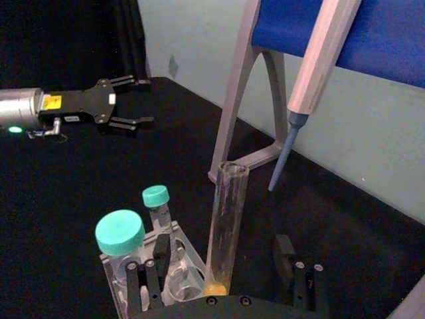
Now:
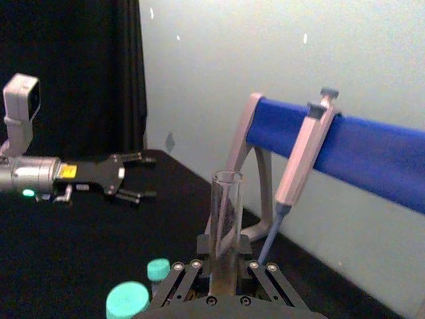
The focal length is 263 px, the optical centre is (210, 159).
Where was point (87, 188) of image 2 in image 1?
[77, 119]
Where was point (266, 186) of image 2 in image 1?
[279, 100]
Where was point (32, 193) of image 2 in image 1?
[19, 130]
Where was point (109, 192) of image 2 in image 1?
[101, 121]
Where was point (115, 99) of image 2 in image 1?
[107, 22]
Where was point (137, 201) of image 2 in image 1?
[133, 128]
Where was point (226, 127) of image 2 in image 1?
[231, 38]
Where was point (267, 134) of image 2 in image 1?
[277, 31]
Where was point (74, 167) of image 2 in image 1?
[59, 97]
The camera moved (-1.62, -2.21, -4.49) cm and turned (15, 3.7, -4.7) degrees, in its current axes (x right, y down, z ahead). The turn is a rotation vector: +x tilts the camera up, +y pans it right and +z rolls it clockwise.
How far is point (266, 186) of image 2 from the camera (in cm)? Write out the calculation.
Same point in image 1: (279, 100)
Lens distortion: small
With the camera's turn undone = (279, 100) rotated by (-15, -3.7, 4.7) degrees = (261, 175)
Disparity in y = 175 - 186 = -11 px
Pixels from centre = 175 - 159 = 16 px
Depth = (focal length * move down - pixels from centre * move ahead) / disparity = (263 * (-2.21) - 16 * (-4.49)) / (-11) = (-581.23 - (-71.84)) / (-11) = -509.39 / (-11) = 46.3 cm
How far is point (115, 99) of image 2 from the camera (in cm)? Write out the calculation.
Same point in image 1: (107, 22)
Lens distortion: small
With the camera's turn undone = (107, 22) rotated by (-15, -3.7, 4.7) degrees = (106, 91)
Disparity in x = 106 - 115 = -9 px, too small to triangulate
Depth by eye ~ 97.6 cm
